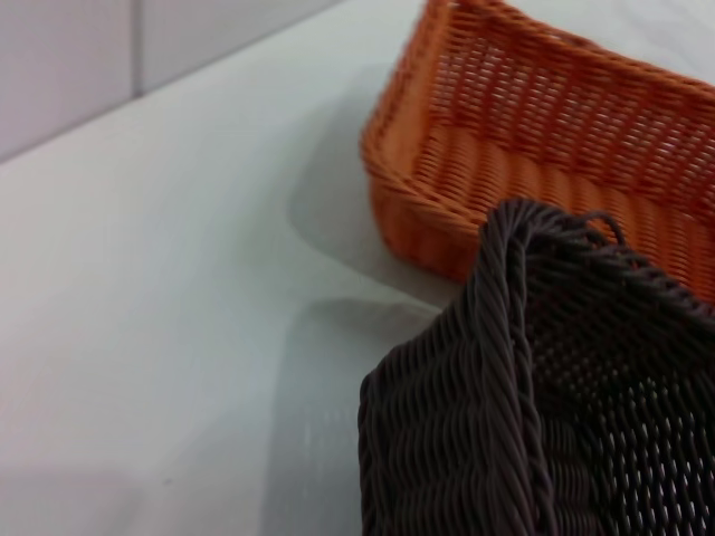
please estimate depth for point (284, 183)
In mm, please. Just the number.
463

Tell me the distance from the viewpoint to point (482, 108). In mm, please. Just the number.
535

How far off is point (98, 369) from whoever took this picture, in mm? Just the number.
360

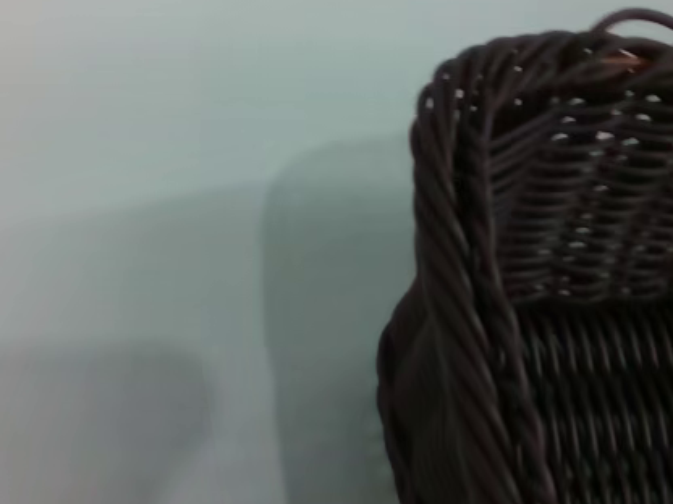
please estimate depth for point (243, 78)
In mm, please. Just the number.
373

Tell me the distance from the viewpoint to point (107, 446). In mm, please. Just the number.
297

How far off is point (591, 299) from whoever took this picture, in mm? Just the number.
351

